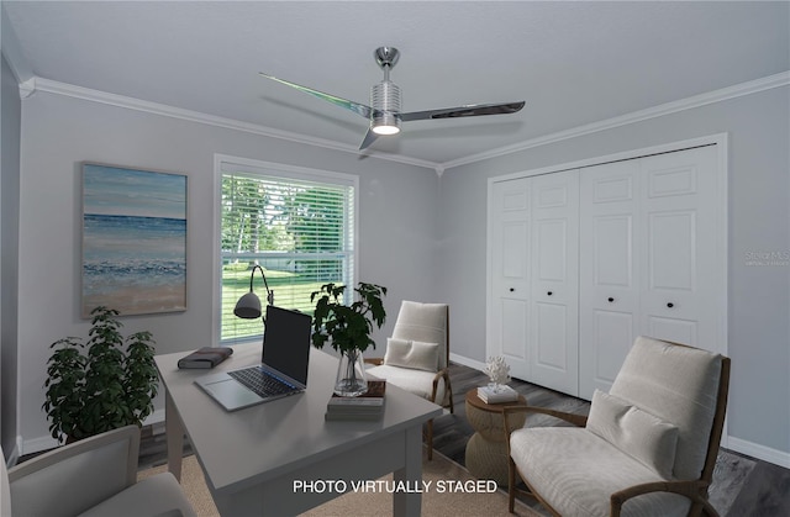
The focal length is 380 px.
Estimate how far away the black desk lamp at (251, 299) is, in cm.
209.2
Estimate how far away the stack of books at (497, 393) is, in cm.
246.5
